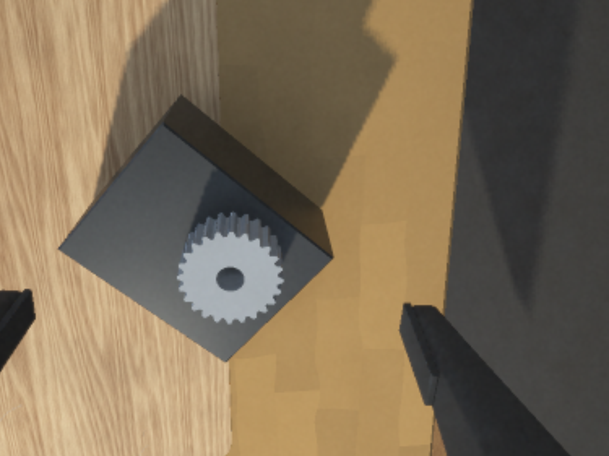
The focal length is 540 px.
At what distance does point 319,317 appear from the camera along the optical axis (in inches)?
10.86

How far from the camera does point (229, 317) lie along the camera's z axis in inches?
7.75

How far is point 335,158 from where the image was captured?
239 millimetres

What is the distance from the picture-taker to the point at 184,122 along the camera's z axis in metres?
0.20

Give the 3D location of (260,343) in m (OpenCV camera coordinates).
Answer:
(-0.023, 0.058, 0.280)

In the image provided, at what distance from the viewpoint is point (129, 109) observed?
0.728 ft

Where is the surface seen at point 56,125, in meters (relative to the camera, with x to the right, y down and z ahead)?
(-0.106, -0.044, 0.222)

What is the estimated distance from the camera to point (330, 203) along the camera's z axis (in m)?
0.25

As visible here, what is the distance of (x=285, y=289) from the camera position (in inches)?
8.36

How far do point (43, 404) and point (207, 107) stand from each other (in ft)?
0.61

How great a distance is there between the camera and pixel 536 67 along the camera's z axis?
21.60 inches
